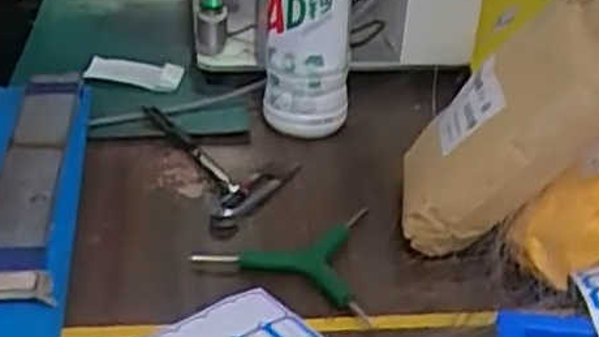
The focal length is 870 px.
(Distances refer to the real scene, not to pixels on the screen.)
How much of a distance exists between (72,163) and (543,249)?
0.314m

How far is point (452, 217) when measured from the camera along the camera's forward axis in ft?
1.766

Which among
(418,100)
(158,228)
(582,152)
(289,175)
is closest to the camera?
(582,152)

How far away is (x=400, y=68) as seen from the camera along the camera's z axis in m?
0.791

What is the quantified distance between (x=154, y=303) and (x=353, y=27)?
398mm

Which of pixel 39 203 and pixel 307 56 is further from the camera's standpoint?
pixel 307 56

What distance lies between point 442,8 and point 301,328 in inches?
14.48

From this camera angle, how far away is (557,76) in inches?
19.64

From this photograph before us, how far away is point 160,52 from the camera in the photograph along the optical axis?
0.783 m

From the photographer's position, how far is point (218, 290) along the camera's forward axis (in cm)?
51.1

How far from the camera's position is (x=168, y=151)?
0.658 meters

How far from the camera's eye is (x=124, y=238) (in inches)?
22.14

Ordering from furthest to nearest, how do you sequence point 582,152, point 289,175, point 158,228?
point 289,175, point 158,228, point 582,152

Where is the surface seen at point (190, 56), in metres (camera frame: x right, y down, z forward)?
(-0.108, -0.111, 0.867)

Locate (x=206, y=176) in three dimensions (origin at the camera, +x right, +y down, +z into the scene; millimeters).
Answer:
(-67, 6, 630)

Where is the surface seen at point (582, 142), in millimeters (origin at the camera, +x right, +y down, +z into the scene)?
(164, -15, 515)

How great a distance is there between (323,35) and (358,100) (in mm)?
117

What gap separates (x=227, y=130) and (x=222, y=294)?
0.733 feet

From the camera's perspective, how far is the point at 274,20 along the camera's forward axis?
2.320 feet

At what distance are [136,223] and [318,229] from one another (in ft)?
0.399

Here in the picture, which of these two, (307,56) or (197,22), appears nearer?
(307,56)

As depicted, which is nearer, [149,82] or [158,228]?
[158,228]

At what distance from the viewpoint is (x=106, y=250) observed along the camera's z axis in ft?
1.813
